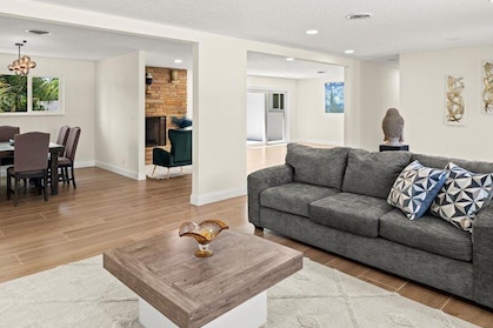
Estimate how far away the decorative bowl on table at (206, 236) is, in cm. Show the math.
Endpoints: (179, 228), (228, 228)
Physical span ≈ 29.8 cm
Span in pixels = 228 - 179 = 49 px
Focal length ≈ 370 px
Depth = focal length * physical span / span in pixels = 370 * 29.8 / 49 = 225.0 cm
